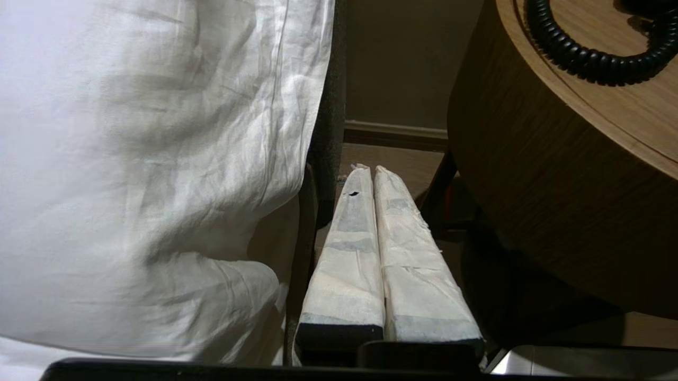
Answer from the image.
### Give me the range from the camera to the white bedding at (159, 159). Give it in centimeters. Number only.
16.9

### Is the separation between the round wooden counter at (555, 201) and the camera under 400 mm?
Yes.

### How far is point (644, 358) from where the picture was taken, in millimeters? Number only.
452

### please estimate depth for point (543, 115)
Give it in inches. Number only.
9.5

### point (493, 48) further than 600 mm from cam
No.

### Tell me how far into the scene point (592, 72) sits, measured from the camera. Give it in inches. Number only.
9.2

